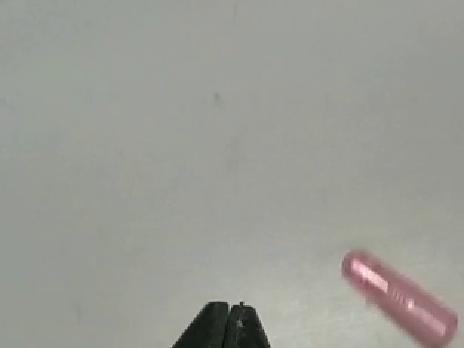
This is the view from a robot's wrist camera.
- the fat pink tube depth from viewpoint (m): 0.380
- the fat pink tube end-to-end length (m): 0.086
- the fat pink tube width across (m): 0.027
